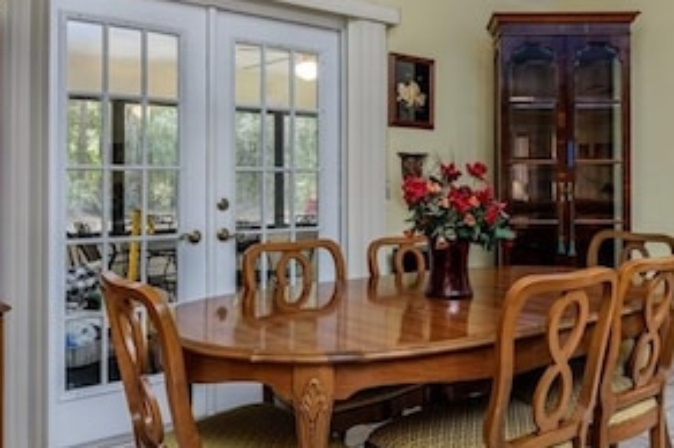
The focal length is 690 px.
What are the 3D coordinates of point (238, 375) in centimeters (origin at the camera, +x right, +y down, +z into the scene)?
(-23, 37, 178)

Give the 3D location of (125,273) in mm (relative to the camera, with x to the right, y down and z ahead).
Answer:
(-931, 212, 3269)

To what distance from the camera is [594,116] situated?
4.05 metres

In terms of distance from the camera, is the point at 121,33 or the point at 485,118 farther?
the point at 485,118

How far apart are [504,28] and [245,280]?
2354mm

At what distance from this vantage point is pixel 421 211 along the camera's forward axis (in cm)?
227

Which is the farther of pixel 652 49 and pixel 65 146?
pixel 652 49

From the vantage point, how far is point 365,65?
12.4 ft

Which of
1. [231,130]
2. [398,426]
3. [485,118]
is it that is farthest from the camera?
[485,118]

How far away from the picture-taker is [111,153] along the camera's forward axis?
10.5 feet

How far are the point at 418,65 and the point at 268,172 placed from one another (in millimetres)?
1168

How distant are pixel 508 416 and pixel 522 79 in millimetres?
2590

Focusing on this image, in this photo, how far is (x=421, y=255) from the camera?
332 centimetres

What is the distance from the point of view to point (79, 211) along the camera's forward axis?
3.15 m

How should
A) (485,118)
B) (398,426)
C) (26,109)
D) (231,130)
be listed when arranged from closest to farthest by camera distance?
(398,426) < (26,109) < (231,130) < (485,118)

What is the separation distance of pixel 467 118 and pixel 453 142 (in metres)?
0.20

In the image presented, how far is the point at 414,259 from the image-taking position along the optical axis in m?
3.56

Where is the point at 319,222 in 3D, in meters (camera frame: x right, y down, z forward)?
(-0.08, -0.02, 3.84)

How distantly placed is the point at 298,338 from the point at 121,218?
5.38ft

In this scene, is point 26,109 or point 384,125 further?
point 384,125

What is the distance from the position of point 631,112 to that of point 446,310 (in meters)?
2.58

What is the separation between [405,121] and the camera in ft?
13.2

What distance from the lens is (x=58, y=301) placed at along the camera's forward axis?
3153 millimetres
